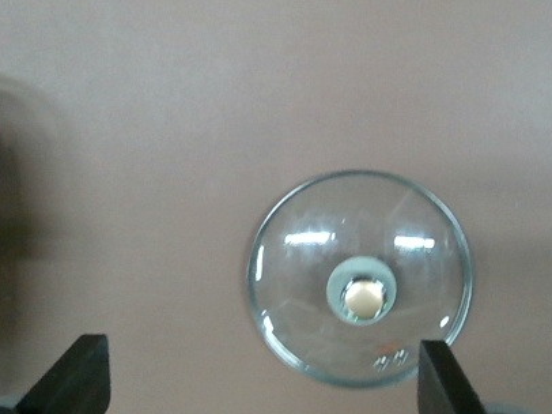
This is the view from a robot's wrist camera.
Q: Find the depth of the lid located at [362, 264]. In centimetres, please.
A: about 53.0 cm
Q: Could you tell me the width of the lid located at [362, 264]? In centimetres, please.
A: about 24.0 cm
